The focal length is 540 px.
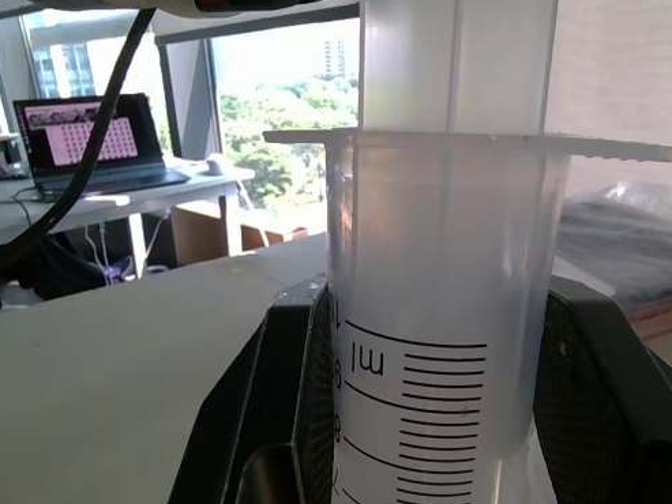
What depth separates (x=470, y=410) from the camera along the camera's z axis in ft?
0.261

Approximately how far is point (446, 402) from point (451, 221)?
2.7 cm

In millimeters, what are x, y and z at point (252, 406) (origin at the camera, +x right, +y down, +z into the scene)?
(-10, 18, 64)

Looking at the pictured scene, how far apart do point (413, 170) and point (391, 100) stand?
0.012m

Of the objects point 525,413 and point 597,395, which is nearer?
point 597,395

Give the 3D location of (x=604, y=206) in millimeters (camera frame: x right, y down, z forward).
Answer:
(264, -45, 525)

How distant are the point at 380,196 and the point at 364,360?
0.025 metres

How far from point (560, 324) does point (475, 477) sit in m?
0.028

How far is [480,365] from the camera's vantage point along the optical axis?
78 mm

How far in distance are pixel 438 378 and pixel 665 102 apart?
32.81 inches

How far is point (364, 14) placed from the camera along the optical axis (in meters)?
0.077

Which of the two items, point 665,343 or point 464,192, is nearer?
point 464,192

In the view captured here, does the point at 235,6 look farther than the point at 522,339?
Yes

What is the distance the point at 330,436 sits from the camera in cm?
8.4

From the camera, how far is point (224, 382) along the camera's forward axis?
6.9cm

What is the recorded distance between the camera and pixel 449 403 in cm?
7.9

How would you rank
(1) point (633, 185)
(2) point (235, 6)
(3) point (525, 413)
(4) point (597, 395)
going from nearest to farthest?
1. (4) point (597, 395)
2. (3) point (525, 413)
3. (2) point (235, 6)
4. (1) point (633, 185)

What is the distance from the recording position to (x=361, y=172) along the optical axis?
0.077m

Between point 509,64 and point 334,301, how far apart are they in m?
0.043

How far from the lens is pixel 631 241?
0.453m

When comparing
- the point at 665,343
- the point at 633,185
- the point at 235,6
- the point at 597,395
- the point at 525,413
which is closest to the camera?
the point at 597,395

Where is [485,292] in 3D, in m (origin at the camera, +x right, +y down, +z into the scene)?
(0.021, 0.006, 0.075)

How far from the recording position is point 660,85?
74.6 cm
